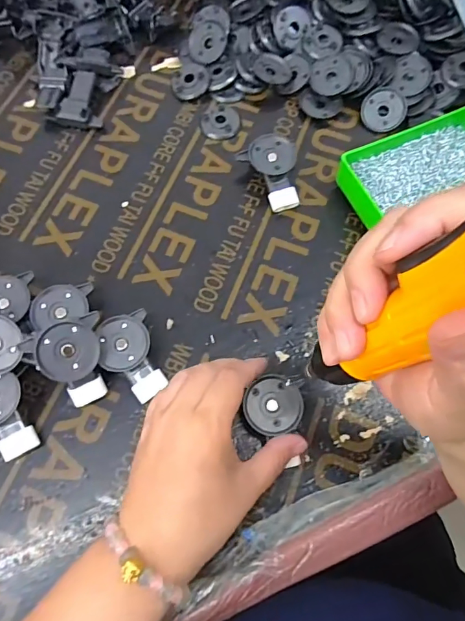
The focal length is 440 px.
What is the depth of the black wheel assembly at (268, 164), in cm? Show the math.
Endpoints: (254, 140), (299, 205)
Actual size ≈ 7.5 cm
Size in the image = √((299 − 254)² + (205 − 140)²) = 79 px
Depth = focal length × actual size ÷ size in the image = 440 × 7.5 ÷ 79 = 41.8 cm
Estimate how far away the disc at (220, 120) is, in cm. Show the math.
Endpoints: (200, 123), (240, 123)
Actual size ≈ 4.1 cm
Size in the image = 240 − 200 = 40 px
Depth = focal length × actual size ÷ size in the image = 440 × 4.1 ÷ 40 = 45.1 cm
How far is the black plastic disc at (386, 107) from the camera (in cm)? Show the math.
Endpoints: (360, 110), (407, 110)
Actual size ≈ 4.8 cm
Size in the image = 407 − 360 = 47 px
Depth = focal length × actual size ÷ size in the image = 440 × 4.8 ÷ 47 = 44.9 cm
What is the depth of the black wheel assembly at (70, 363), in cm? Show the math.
Endpoints: (53, 324), (86, 405)
Actual size ≈ 6.6 cm
Size in the image = √((86 − 53)² + (405 − 324)²) = 87 px
Depth = focal length × actual size ÷ size in the image = 440 × 6.6 ÷ 87 = 33.4 cm
